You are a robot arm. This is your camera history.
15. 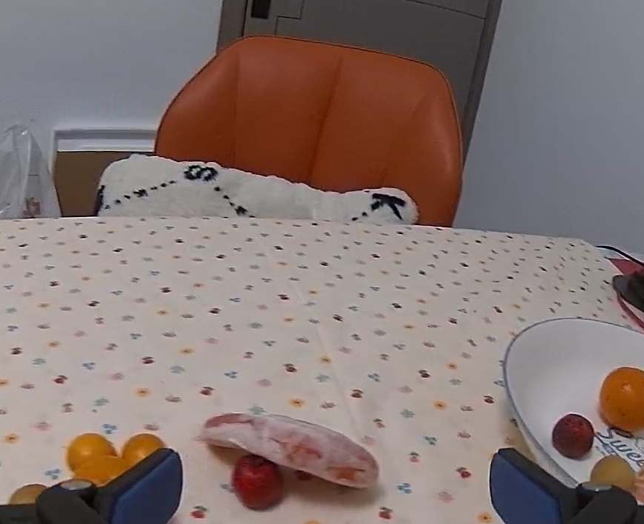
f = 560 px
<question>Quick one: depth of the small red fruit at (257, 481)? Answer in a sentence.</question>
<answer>It's roughly 9.2 inches from the lens.</answer>
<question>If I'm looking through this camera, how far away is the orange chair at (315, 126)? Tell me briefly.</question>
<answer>Estimated at 34.4 inches.</answer>
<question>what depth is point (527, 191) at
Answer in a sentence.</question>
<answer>Its depth is about 61.0 inches.</answer>
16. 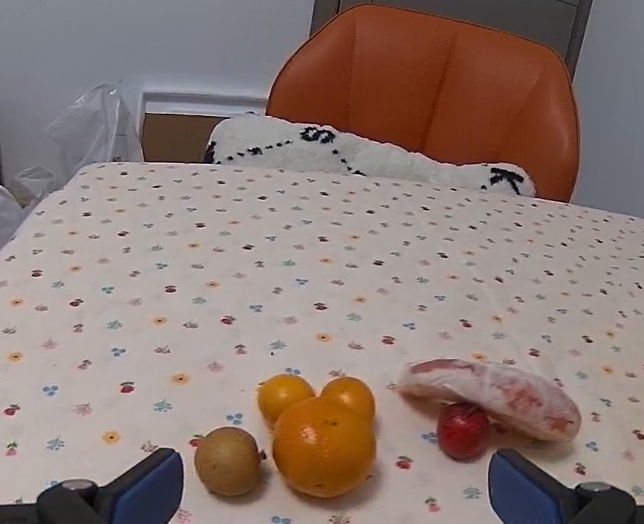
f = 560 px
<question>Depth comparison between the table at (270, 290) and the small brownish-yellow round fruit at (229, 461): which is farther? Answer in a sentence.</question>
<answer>That would be the table.</answer>
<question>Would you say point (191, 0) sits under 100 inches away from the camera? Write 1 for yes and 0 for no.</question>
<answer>1</answer>
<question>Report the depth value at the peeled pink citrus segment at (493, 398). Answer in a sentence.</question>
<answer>That's 8.7 inches.</answer>
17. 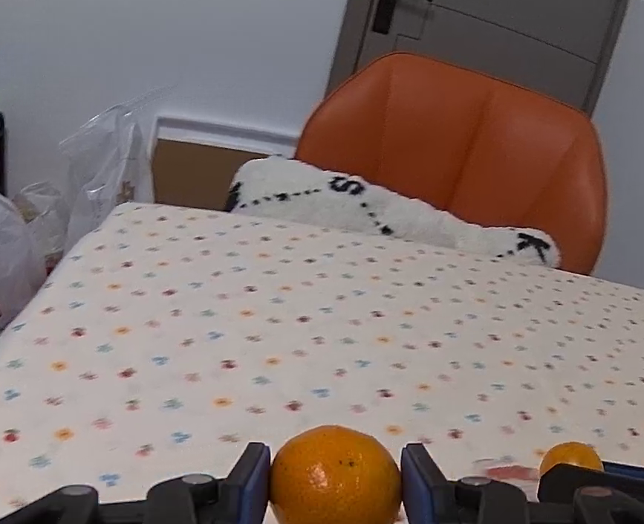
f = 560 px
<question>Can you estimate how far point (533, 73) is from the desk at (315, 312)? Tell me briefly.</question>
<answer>Looks like 62.5 inches.</answer>
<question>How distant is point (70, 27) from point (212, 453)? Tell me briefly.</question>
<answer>Somewhere around 64.2 inches.</answer>
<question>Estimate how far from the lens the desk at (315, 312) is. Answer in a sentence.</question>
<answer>I'd estimate 14.5 inches.</answer>
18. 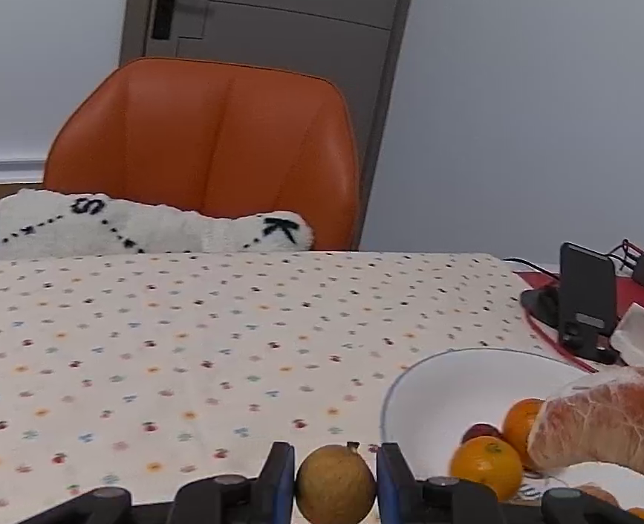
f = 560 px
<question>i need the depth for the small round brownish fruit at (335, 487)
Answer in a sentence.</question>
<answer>I'd estimate 5.1 inches.</answer>
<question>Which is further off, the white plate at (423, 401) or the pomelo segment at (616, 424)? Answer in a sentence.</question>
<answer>My answer is the white plate.</answer>
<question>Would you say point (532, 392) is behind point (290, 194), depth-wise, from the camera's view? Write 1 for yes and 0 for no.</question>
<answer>0</answer>
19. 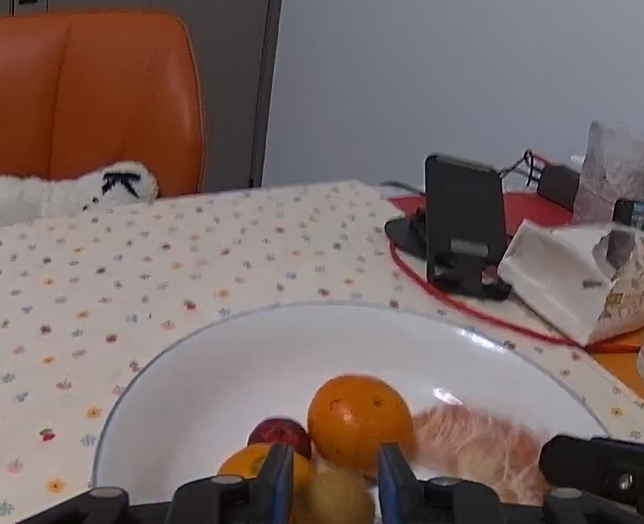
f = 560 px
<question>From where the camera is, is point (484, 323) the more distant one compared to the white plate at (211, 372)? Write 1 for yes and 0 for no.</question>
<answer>1</answer>
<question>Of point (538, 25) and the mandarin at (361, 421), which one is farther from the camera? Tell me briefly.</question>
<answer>Point (538, 25).</answer>
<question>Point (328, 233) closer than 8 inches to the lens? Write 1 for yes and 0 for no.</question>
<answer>0</answer>
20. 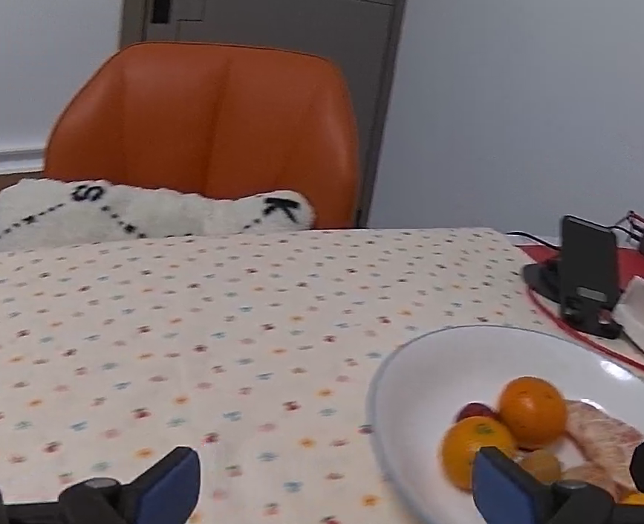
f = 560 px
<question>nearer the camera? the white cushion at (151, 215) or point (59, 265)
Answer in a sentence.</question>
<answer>The closer one is point (59, 265).</answer>
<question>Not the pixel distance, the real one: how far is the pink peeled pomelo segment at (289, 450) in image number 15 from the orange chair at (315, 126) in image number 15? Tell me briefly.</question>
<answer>28.0 inches</answer>
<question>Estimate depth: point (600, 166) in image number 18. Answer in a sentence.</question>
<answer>Its depth is about 41.0 inches.</answer>
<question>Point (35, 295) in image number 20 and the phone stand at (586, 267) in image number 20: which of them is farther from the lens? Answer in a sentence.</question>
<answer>The farther one is the phone stand at (586, 267) in image number 20.</answer>
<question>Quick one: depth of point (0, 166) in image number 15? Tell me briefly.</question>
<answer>Somewhere near 52.6 inches.</answer>
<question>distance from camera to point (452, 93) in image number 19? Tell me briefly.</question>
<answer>Estimated at 42.9 inches.</answer>
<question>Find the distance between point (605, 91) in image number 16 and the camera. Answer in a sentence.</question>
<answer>The camera is 59.5 inches from point (605, 91) in image number 16.</answer>
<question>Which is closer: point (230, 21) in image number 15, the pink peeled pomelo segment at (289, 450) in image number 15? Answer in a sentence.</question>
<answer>The pink peeled pomelo segment at (289, 450) in image number 15 is the nearer one.</answer>
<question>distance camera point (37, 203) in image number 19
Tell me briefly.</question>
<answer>Around 23.9 inches.</answer>
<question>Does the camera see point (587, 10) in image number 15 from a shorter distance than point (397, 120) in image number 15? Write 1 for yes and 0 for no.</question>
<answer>0</answer>
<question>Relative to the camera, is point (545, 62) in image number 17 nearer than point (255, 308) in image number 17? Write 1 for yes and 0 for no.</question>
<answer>0</answer>
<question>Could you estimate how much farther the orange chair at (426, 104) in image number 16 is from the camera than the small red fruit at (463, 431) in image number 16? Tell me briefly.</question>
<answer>About 24.5 inches further away.</answer>
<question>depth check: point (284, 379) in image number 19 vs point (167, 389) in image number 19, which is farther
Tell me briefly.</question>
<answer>Point (284, 379) in image number 19, I'd say.</answer>
